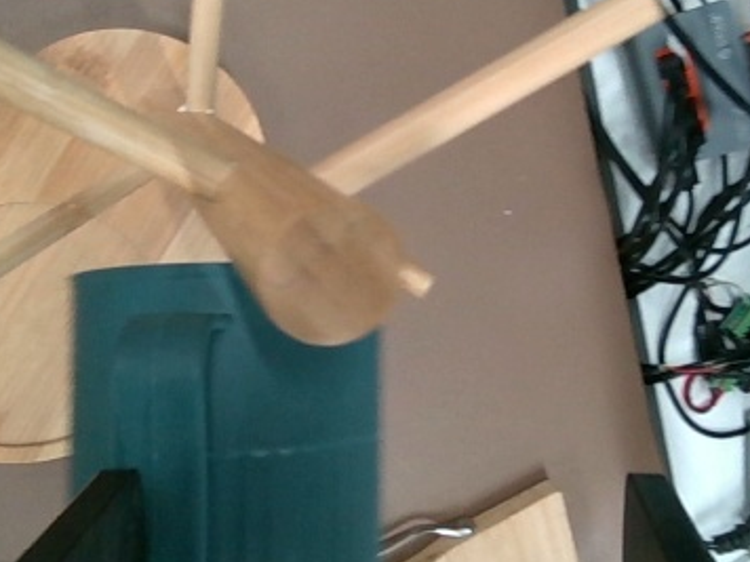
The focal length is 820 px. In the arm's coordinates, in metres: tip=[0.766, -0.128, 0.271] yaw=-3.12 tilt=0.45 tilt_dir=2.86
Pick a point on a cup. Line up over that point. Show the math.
Cup: at (251, 499)
Spot straight below the gripper: (374, 510)
Gap right in the picture ≈ -0.026 m
Gap up in the picture ≈ 0.012 m
Picture right, in the arm's axes = (cos(yaw), sin(yaw)) = (cos(-3.12), sin(-3.12)) = (-1.000, -0.022)
Picture up, in the arm's axes = (-sin(yaw), cos(yaw)) = (0.022, -1.000)
Move = gap right × picture right + gap up × picture up = -0.026 × (-1.000, -0.022) + 0.012 × (0.022, -1.000) = (0.026, -0.011) m
Goal = tip + move = (0.766, -0.128) + (0.026, -0.011) = (0.792, -0.139) m
Length of the move = √(0.026² + (-0.011)²) = 0.028 m
Lined up before the move (within 0.02 m)? 0.028 ≥ 0.02, so no
